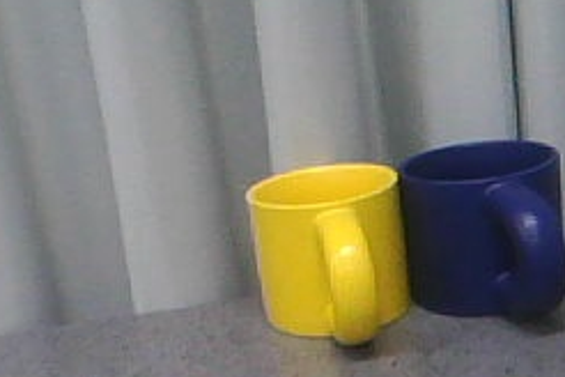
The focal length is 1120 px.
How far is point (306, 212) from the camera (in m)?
0.622
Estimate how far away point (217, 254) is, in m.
0.722
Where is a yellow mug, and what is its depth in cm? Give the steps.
Pixel: (329, 221)
Opposite edges: (259, 264), (402, 247)
Span in pixels = sqrt((402 - 259)**2 + (264 - 247)**2) = 144 px
Actual span ~ 8.3 cm
Depth = focal length * actual span / span in pixels = 1120 * 8.3 / 144 = 64.6 cm
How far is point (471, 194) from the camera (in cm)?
61.0
